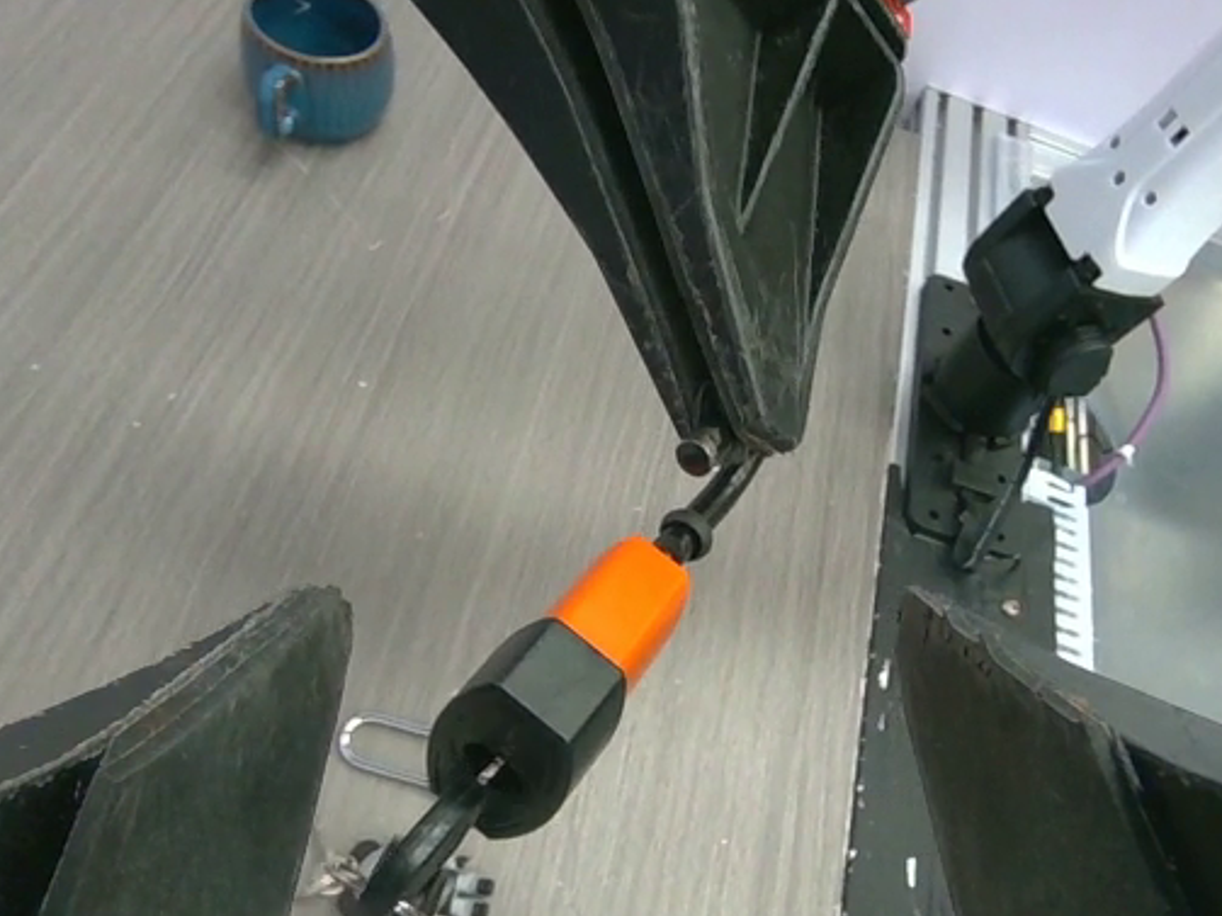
Q: Measure the orange-and-black plastic-cased padlock for me, longest side. (Unit: inches) Number only.
A: 1.7
Q: Looking at the picture, what's the actual width of the orange-and-black plastic-cased padlock (inches)? Number only.
A: 0.8
Q: depth from camera for the teal cup
(Unit: inches) Number only.
A: 22.2
Q: Give the depth of the orange-and-black plastic-cased padlock relative to the camera. (Unit: inches) Number only.
A: 5.3
